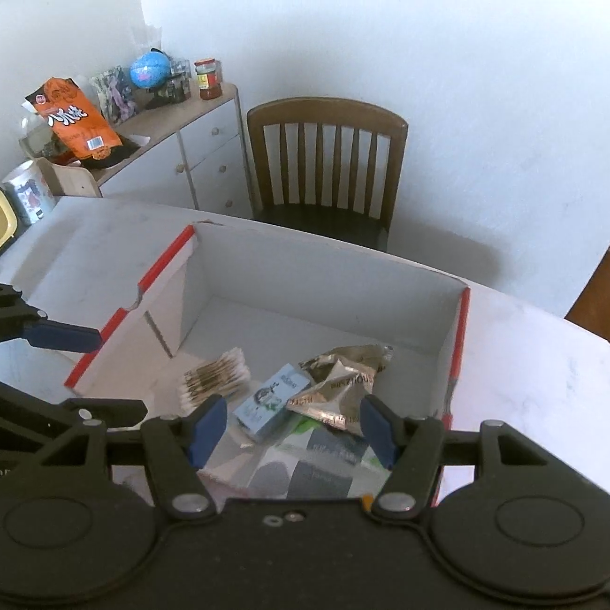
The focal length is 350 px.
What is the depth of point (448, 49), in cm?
61.9
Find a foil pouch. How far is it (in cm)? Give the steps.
Position in the image: (343, 373)
Edge pixels: (300, 363), (372, 391)
Span in pixels = √((372 − 300)² + (391 − 363)²) = 77 px
Physical span ≈ 6.8 cm
Distance = focal length × physical span / span in pixels = 350 × 6.8 / 77 = 30.9 cm
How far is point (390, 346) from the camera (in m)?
0.335
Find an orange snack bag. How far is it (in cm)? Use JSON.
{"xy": [80, 124], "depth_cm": 55.0}
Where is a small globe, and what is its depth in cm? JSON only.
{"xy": [150, 71], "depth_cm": 83.7}
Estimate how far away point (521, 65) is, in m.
0.555
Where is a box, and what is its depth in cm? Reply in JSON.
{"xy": [280, 295], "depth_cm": 37.7}
